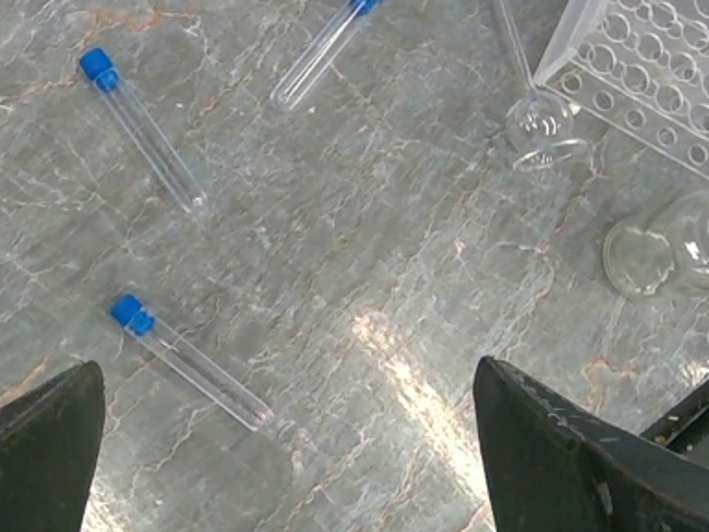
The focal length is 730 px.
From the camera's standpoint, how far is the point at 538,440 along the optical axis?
11.2cm

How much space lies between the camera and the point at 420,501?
32.8 cm

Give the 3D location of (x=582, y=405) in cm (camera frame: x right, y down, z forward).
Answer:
(10.9, 6.7, 35.4)

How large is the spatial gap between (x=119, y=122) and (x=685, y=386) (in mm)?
302

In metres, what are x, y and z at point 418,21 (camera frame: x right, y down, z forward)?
(0.032, -0.123, 0.372)

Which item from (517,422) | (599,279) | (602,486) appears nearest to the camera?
(602,486)

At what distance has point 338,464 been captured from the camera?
32.3cm

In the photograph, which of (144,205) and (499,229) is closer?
(144,205)

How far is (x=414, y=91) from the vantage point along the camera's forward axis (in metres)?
0.36

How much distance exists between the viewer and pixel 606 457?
9.4 centimetres

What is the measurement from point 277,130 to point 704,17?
0.22m

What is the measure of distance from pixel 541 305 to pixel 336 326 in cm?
10.2

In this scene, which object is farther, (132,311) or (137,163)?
(137,163)

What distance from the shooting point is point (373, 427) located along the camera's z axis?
1.082 feet

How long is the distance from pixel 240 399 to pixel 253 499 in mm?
44

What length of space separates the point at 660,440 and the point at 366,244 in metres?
0.17

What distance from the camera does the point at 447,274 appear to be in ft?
1.15

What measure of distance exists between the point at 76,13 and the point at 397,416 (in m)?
0.24

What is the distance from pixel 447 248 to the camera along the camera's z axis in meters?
0.35

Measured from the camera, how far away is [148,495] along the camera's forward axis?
11.91 inches

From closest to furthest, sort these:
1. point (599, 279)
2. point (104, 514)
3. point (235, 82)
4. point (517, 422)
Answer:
point (517, 422)
point (104, 514)
point (235, 82)
point (599, 279)

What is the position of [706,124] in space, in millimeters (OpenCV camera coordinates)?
(170, -68, 365)
